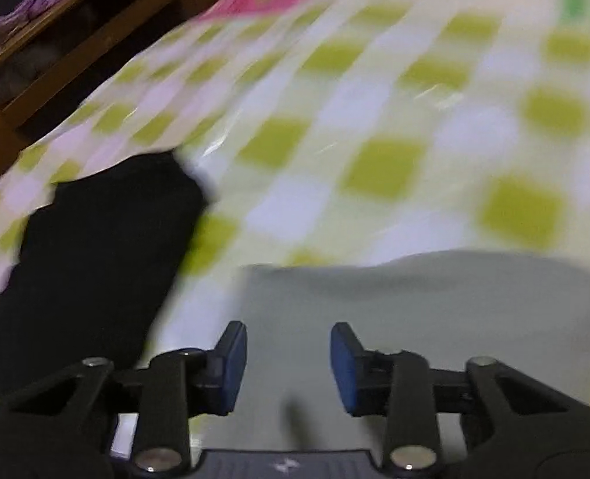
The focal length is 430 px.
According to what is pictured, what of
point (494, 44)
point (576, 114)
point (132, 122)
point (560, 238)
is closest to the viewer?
point (560, 238)

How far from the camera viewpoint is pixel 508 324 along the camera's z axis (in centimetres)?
14.9

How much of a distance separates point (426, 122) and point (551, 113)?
0.107 meters

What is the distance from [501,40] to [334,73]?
0.579 feet

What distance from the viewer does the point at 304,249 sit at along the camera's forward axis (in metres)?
0.298

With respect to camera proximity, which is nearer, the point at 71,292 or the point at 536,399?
the point at 536,399

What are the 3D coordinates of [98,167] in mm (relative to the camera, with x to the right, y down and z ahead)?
(-245, -89, 500)

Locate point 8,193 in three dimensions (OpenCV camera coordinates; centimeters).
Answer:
(-43.7, -6.8, 55.7)

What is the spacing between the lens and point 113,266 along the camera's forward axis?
32.1 cm

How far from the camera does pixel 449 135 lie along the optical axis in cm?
30.6

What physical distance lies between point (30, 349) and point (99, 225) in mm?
121

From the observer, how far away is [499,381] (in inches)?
3.13

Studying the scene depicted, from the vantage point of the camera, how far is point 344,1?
1.609ft

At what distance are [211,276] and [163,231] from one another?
0.055 metres

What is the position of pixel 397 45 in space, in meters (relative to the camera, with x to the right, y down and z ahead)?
(0.103, -0.192, 0.393)

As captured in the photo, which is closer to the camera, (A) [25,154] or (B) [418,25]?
(B) [418,25]

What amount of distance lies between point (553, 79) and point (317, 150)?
22.3 centimetres

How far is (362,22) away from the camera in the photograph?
43.7cm

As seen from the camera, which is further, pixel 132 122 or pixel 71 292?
pixel 132 122

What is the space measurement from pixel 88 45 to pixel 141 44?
0.174 meters

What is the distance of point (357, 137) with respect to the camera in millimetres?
340

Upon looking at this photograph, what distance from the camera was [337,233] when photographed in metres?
0.296

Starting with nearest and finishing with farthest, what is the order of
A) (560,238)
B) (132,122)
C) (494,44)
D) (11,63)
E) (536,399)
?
(536,399) → (560,238) → (494,44) → (132,122) → (11,63)
